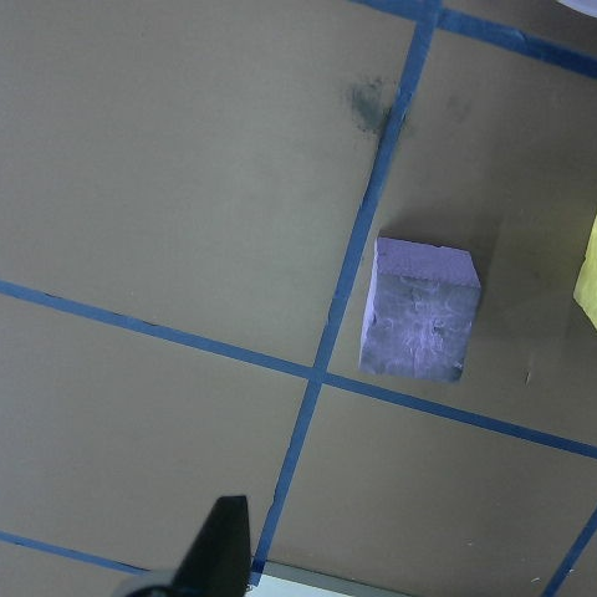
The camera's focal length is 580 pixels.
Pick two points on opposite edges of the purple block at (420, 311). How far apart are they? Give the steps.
Physical span ≈ 8.2 cm
Opposite edges: (410, 377), (431, 245)
Span in pixels = √((431 - 410)² + (377 - 245)²) = 134 px
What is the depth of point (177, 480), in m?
0.445
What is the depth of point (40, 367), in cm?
40.7
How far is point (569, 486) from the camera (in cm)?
43.4
